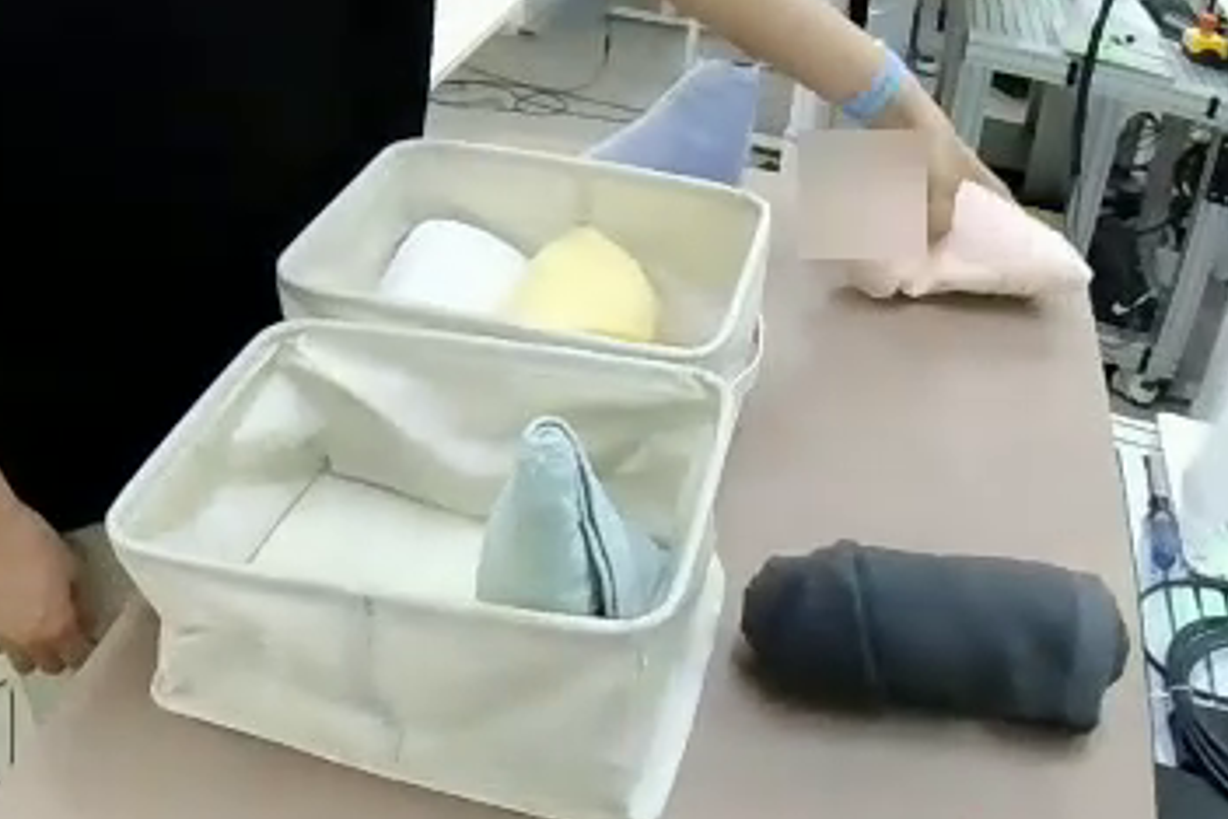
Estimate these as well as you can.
**200mm wide hole, the dark grey rolled towel at [932, 635] pass or not
True or false?**
True.

**Camera distance of the yellow roll at [589, 281], in millimetres?**
Approximately 866mm.

**Which one is farther, camera-wise: the pale mint cone towel at [565, 523] or the periwinkle cone at [690, 127]?**
The periwinkle cone.

**What depth would a depth sensor at the camera report for the pink roll at [977, 246], in millimetres?**
Approximately 993mm.

